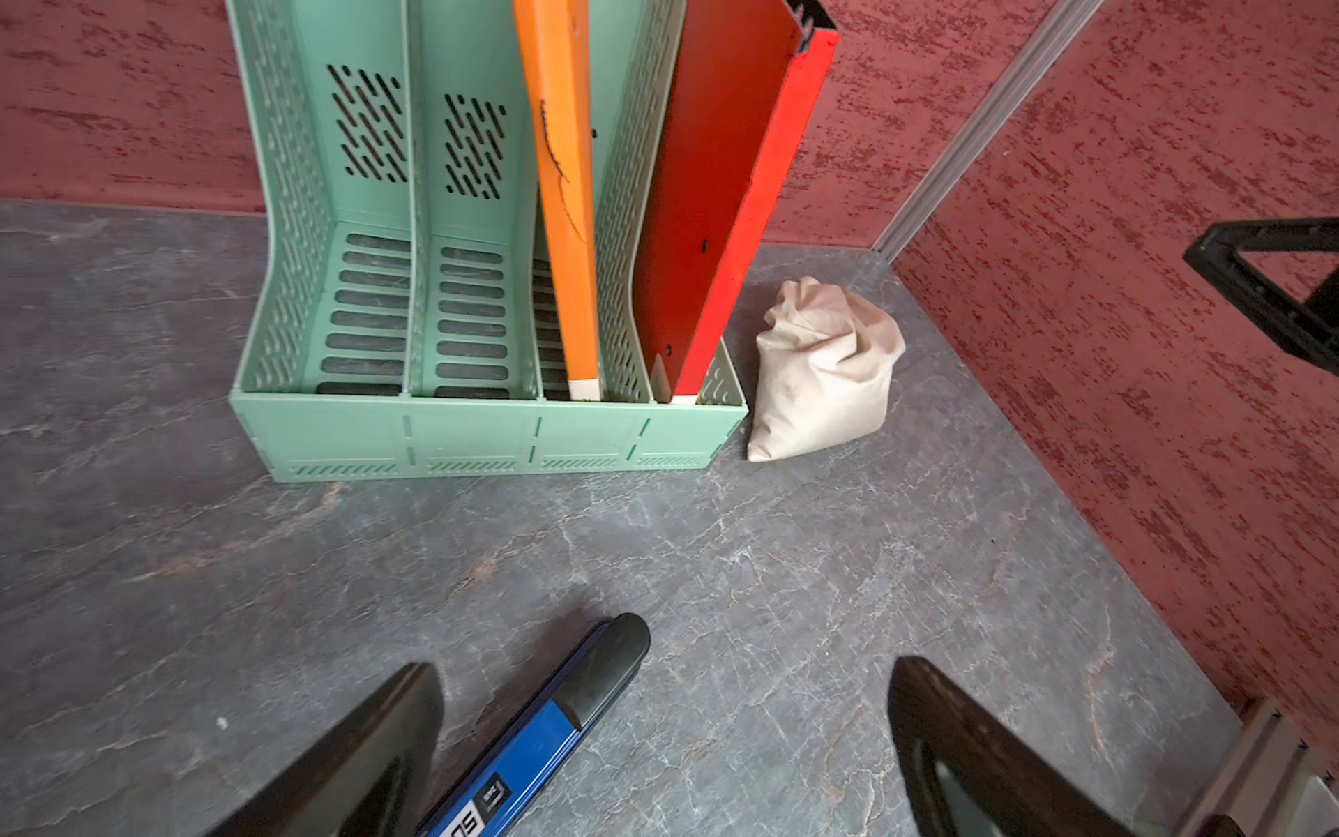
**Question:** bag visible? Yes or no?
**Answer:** yes

